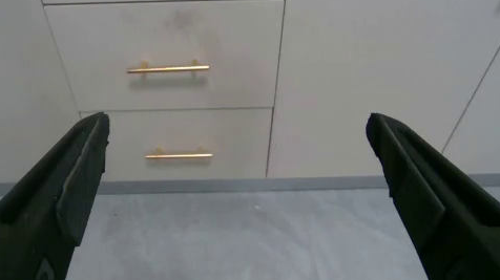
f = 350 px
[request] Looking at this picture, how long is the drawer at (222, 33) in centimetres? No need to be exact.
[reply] 41
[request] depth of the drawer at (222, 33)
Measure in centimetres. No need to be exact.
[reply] 62
